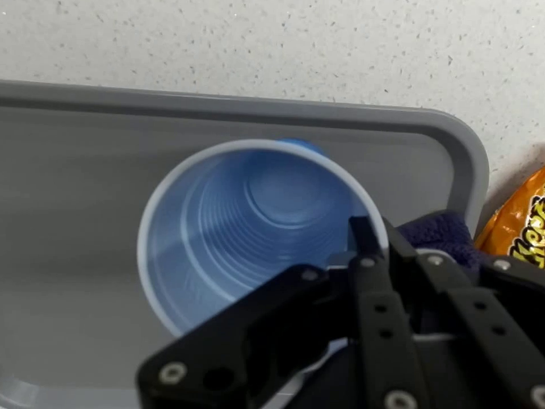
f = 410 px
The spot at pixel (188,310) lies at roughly 18 cm from the camera.
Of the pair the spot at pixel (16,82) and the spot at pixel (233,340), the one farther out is the spot at pixel (16,82).
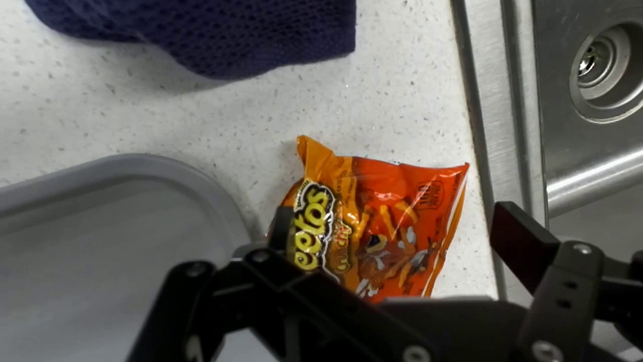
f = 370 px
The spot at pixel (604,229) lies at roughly 37 cm from the camera.
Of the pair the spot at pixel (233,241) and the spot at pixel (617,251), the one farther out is the spot at pixel (617,251).
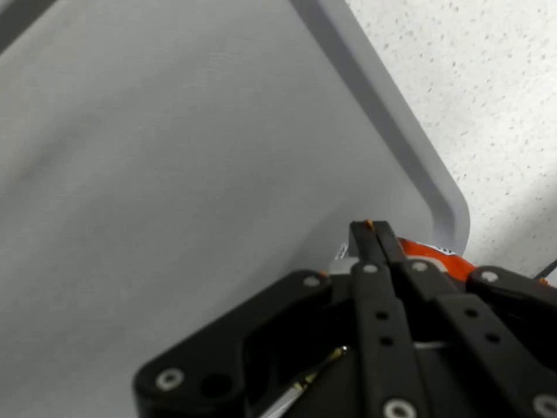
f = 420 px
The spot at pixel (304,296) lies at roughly 11 cm from the camera.
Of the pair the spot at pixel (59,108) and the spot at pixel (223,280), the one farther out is the spot at pixel (223,280).
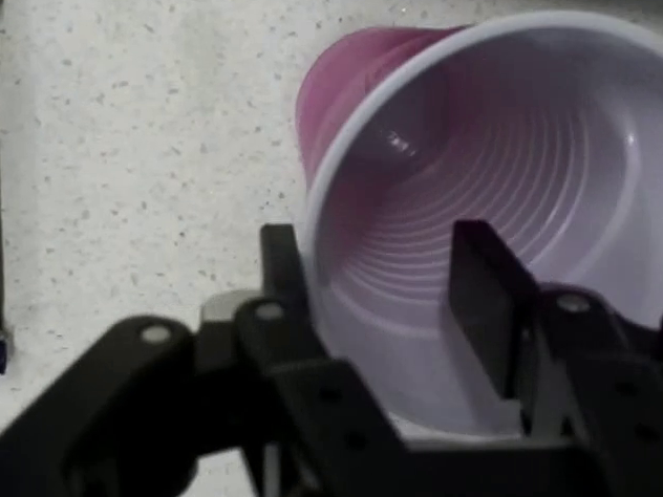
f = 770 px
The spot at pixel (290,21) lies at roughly 25 cm from the camera.
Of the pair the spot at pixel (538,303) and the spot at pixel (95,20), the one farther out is the spot at pixel (95,20).
